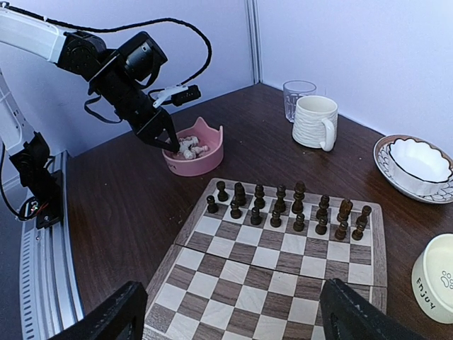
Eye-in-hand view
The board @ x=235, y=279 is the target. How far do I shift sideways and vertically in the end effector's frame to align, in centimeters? It's 0.4 centimeters to the right and 14.3 centimeters down.
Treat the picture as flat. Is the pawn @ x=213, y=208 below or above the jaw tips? The pawn @ x=213, y=208 appears above the jaw tips in the picture.
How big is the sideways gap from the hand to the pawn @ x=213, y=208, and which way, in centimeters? 2.7 centimeters to the left.
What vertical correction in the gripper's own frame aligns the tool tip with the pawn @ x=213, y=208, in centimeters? In the gripper's own frame, the vertical correction needed to align with the pawn @ x=213, y=208 is 11.0 centimeters down.
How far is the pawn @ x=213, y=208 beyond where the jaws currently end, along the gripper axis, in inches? About 9.3 inches.
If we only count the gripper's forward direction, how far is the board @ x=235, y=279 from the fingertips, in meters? Estimated 0.129 meters.
